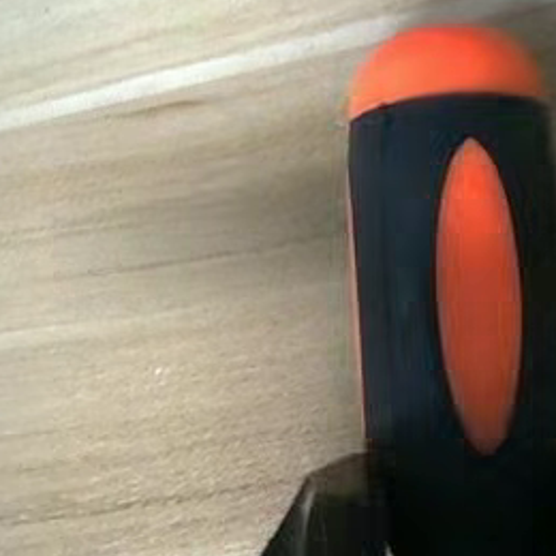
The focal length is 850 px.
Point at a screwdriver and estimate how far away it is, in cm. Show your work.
Location: (458, 394)
Edges: (370, 457), (549, 443)
Apparent span = √((549 - 370)² + (457 - 443)²) = 180 px
True span ≈ 2.0 cm
Distance = focal length × true span / apparent span = 850 × 2.0 / 180 = 9.4 cm
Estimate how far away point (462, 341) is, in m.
0.089
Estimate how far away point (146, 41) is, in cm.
12.1
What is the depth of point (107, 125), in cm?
12.3
